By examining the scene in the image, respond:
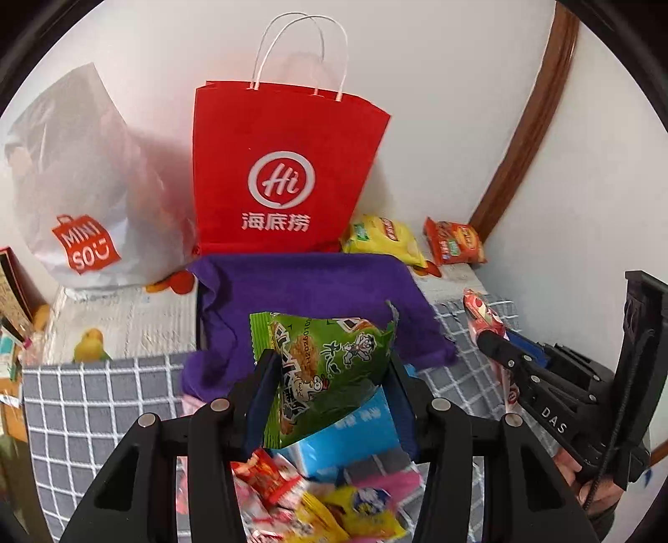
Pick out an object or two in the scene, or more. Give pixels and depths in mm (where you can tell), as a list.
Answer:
- red paper bag (288, 167): 284 mm
- green snack bag (326, 368): 98 mm
- purple cloth (309, 293): 383 mm
- white plastic bag (79, 192)
- blue pack (351, 435): 211 mm

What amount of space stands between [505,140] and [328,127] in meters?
0.53

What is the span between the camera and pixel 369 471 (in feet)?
0.77

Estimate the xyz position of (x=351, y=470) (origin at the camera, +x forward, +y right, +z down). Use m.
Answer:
(0.233, 0.025, 0.200)

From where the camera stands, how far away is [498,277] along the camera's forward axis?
0.61 meters

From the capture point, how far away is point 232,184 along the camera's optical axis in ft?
0.92

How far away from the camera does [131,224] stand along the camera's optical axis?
0.732 feet

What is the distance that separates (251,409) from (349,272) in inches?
14.20

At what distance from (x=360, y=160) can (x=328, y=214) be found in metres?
0.09

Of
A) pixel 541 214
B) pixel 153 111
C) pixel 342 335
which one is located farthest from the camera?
pixel 541 214

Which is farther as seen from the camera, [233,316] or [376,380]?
[233,316]

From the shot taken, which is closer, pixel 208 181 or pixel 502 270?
pixel 208 181

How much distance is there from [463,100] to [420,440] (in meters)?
0.58

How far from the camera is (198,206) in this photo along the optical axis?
28.6cm

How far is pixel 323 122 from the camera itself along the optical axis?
24.5 cm

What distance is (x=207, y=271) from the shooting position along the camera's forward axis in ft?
1.05

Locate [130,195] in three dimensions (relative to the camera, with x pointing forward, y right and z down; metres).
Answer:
(0.205, -0.218, -0.104)

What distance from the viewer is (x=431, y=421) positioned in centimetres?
6.8
